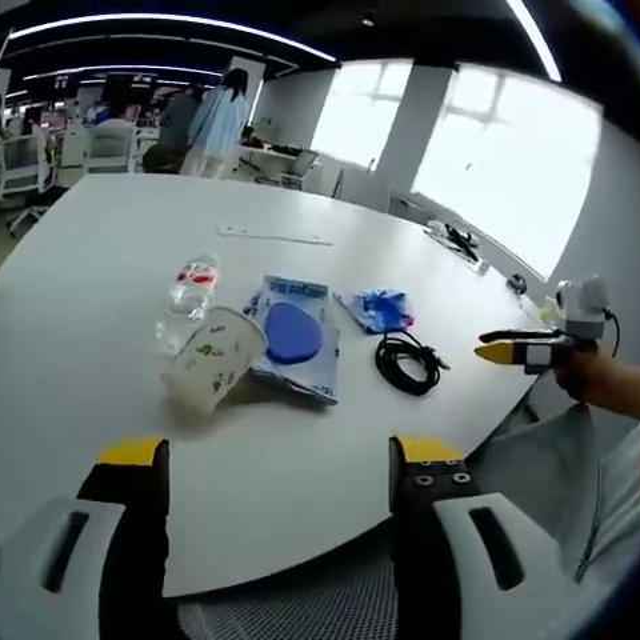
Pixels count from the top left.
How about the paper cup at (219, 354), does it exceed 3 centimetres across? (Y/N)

Y

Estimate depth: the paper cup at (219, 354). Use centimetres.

22.7

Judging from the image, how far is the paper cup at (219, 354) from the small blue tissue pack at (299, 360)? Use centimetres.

12.6

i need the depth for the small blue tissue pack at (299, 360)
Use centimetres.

32.8

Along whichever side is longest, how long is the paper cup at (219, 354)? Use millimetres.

94

